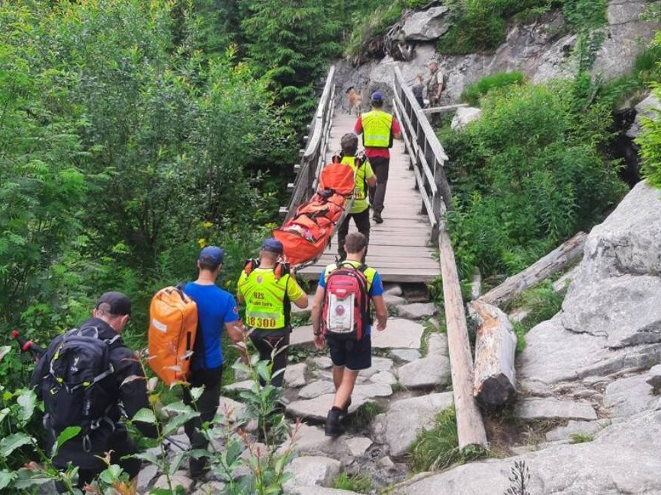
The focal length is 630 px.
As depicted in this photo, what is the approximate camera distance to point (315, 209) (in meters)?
7.18

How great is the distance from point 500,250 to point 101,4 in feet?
21.5

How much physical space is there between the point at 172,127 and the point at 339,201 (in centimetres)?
261

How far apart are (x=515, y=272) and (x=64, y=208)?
5.26 meters

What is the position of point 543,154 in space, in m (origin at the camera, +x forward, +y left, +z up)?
(9.31, -3.16, 1.39)

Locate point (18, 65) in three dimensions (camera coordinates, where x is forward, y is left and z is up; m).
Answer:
(5.87, 2.88, 1.69)

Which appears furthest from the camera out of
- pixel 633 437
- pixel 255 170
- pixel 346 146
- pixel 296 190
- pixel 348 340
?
pixel 255 170

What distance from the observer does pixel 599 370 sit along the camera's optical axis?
16.6 feet

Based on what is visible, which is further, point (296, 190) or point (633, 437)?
point (296, 190)

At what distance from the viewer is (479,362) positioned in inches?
208

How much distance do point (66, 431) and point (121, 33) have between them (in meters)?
8.01

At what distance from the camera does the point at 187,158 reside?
8583mm

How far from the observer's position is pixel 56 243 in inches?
223

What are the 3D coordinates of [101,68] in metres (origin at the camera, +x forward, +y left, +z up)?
(7.89, 2.84, 2.22)

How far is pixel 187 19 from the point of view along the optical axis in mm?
10175

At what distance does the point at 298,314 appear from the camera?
303 inches

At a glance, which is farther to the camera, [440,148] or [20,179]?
[440,148]

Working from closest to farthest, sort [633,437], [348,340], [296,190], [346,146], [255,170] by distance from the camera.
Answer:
1. [633,437]
2. [348,340]
3. [346,146]
4. [296,190]
5. [255,170]

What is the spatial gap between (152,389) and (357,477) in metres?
2.78

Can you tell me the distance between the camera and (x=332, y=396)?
5985 millimetres

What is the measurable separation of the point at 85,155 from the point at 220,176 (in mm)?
2313

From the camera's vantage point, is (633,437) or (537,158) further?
(537,158)

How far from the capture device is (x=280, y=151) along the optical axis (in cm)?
1145
